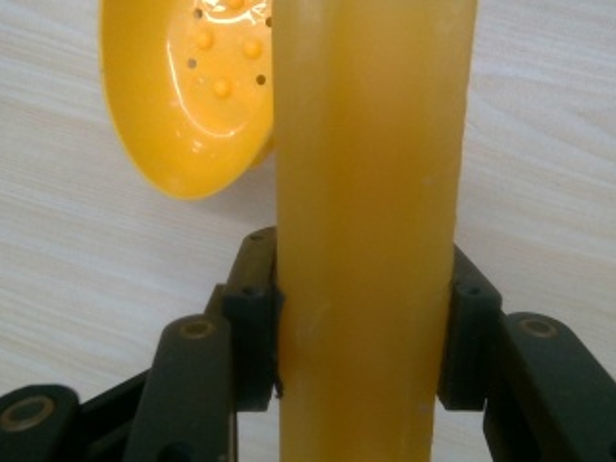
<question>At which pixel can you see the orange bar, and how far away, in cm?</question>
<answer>(368, 222), 6.9 cm</answer>
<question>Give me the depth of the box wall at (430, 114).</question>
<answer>I can't tell, because I don't see any box wall.</answer>
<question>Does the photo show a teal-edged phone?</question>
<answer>Nope.</answer>
